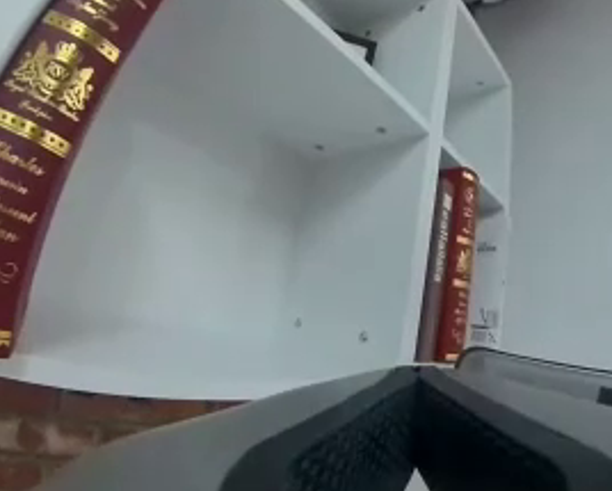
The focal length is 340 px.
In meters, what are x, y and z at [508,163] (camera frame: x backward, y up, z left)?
(-0.606, 0.165, -0.407)

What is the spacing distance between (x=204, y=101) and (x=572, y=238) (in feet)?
3.066

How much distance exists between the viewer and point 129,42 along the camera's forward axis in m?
0.184

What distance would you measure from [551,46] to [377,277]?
115.6 cm

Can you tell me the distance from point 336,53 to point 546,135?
2.984 ft

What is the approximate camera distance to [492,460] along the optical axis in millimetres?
70

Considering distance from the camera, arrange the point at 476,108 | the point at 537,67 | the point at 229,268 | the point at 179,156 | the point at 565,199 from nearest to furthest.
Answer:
1. the point at 179,156
2. the point at 229,268
3. the point at 476,108
4. the point at 565,199
5. the point at 537,67

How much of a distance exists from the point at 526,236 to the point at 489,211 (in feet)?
1.307

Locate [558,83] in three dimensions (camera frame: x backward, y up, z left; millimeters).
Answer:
(-847, 534, -810)

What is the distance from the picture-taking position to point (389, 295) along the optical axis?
406 mm

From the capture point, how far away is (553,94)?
856 millimetres

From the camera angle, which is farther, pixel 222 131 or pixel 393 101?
pixel 222 131

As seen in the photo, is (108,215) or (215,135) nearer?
(108,215)

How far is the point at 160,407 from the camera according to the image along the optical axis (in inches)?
20.13

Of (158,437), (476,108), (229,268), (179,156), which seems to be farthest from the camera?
(476,108)

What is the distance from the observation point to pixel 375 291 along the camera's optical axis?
0.425 metres

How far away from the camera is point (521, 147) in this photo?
923 mm

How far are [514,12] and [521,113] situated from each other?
1.721ft

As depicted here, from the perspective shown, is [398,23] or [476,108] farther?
[476,108]

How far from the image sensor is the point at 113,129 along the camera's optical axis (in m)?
0.409

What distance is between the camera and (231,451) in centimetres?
7.2

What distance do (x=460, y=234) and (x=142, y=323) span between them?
0.424 m

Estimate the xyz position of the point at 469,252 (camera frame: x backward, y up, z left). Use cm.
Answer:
(-42.9, -1.4, -21.7)
